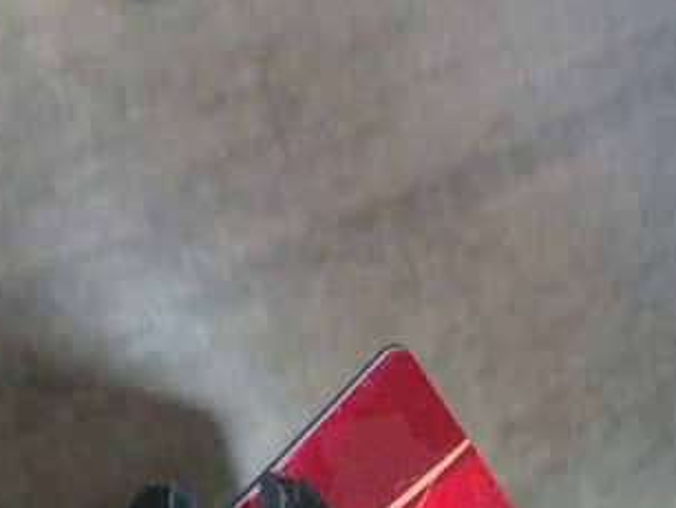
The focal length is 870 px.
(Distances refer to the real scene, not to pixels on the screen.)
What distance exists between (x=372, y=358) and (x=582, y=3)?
5.6 centimetres

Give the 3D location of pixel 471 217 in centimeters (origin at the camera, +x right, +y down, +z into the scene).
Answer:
(1.7, -0.5, 11.5)

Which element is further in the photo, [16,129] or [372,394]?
[372,394]

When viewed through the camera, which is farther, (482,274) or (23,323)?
(482,274)

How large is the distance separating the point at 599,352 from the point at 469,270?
2.9 centimetres

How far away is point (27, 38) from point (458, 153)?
0.056 meters

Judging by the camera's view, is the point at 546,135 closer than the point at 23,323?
No

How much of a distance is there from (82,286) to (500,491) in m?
0.069

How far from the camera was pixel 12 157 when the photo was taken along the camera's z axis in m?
0.081

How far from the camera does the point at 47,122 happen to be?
8.3 cm

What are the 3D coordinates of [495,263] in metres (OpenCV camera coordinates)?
(0.021, 0.001, 0.119)

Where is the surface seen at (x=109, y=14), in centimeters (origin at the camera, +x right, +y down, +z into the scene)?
(-2.3, -2.4, 8.4)

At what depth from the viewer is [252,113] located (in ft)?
0.312

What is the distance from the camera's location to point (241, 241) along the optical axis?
0.318 feet

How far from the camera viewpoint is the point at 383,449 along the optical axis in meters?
0.113

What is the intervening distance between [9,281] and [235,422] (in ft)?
0.103

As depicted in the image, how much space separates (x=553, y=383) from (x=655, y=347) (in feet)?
0.071

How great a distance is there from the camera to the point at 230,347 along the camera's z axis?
9.8 centimetres

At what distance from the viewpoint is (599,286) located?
0.429ft

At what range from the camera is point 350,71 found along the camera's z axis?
101mm

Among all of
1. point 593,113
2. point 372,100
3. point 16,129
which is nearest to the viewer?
point 16,129

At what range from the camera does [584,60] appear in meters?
0.123

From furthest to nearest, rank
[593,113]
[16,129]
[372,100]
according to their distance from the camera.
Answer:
[593,113]
[372,100]
[16,129]
